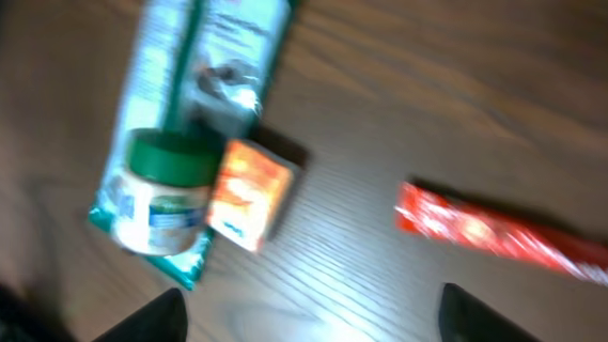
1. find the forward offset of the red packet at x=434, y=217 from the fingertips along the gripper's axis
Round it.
13 centimetres
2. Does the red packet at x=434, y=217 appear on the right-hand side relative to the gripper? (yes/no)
yes
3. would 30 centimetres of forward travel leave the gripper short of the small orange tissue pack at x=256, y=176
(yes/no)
no
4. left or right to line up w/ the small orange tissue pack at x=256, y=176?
left
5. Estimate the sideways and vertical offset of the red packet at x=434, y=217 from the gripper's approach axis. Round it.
8 centimetres to the right / 4 centimetres down
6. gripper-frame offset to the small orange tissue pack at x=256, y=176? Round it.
4 centimetres to the left / 3 centimetres down / 17 centimetres forward
